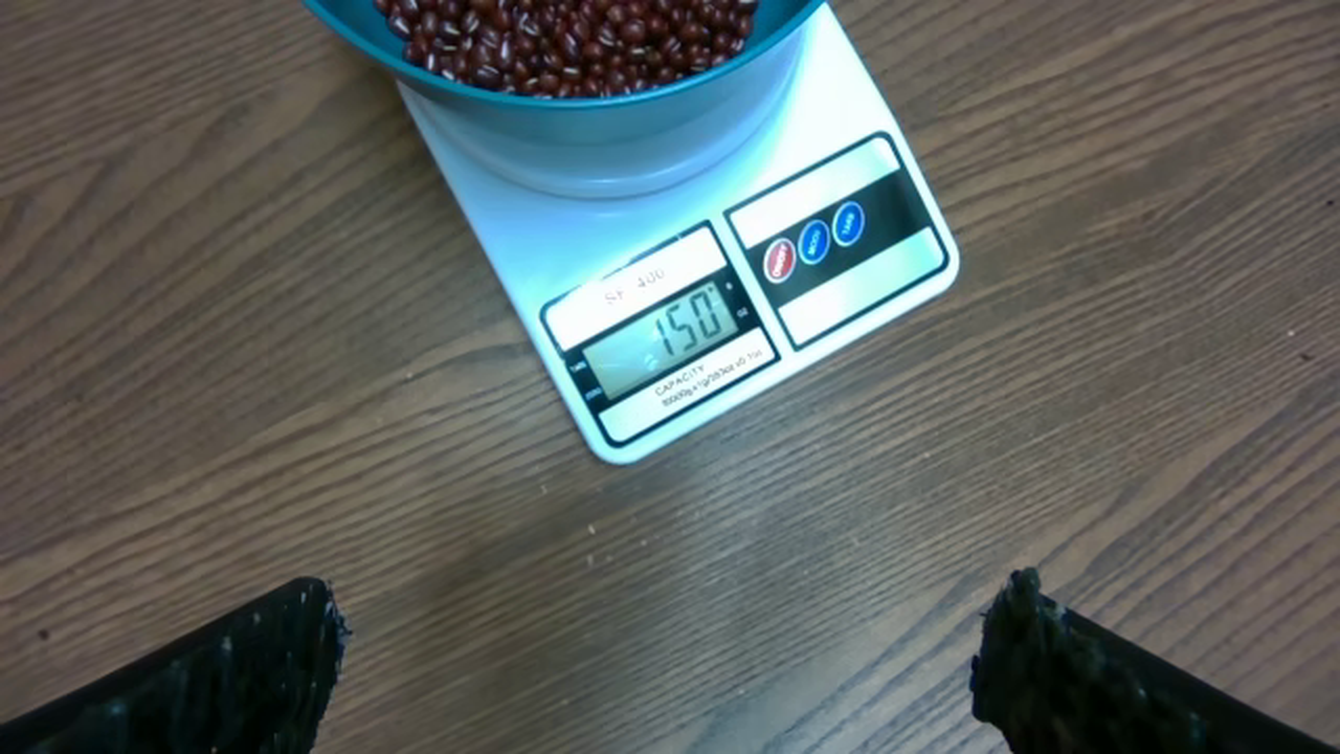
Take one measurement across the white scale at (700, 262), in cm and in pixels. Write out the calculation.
Actual span ≈ 14.9 cm
Opposite edges: (503, 283), (873, 86)
Span in pixels = √((873 − 503)² + (283 − 86)²) = 419 px
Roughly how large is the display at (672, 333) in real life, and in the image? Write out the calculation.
Actual span ≈ 5.1 cm
Opposite edges: (596, 373), (726, 305)
Span in pixels = √((726 − 596)² + (373 − 305)²) = 147 px
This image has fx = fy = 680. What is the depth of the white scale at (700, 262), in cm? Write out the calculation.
Depth = focal length × actual span ÷ span in pixels = 680 × 14.9 ÷ 419 = 24.2 cm
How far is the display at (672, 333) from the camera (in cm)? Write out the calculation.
Depth = focal length × actual span ÷ span in pixels = 680 × 5.1 ÷ 147 = 23.6 cm
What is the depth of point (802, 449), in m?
0.254
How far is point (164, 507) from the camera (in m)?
0.240
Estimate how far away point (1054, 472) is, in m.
0.259
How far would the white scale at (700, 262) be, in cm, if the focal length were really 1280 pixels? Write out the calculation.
Depth = focal length × actual span ÷ span in pixels = 1280 × 14.9 ÷ 419 = 45.5 cm
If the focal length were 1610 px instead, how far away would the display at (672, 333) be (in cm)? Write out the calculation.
Depth = focal length × actual span ÷ span in pixels = 1610 × 5.1 ÷ 147 = 55.9 cm
